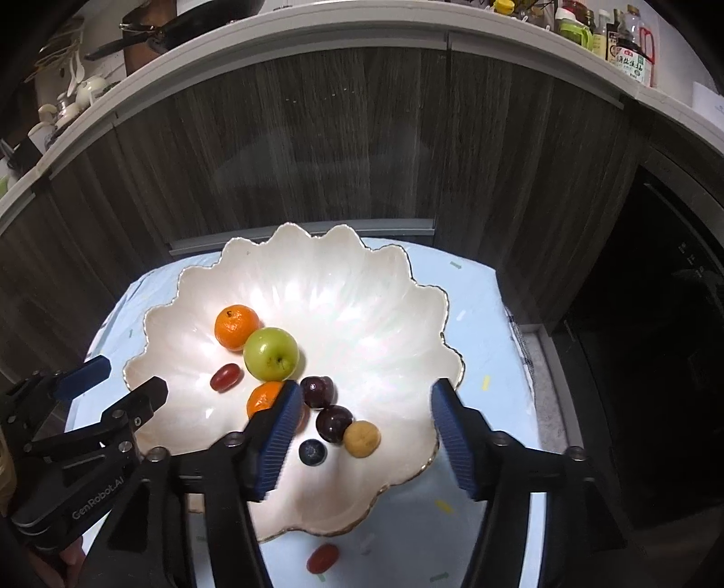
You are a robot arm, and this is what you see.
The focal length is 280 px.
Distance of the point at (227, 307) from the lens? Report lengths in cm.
The camera is 25.5 centimetres from the point at (227, 307).

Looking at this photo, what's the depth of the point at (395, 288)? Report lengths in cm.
It's roughly 25.1 centimetres from the lens.

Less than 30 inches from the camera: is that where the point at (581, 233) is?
yep

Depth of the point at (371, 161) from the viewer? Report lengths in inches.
About 16.0 inches.

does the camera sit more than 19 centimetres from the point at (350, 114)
yep

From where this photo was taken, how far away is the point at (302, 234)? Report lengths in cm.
That's 28.5 centimetres.

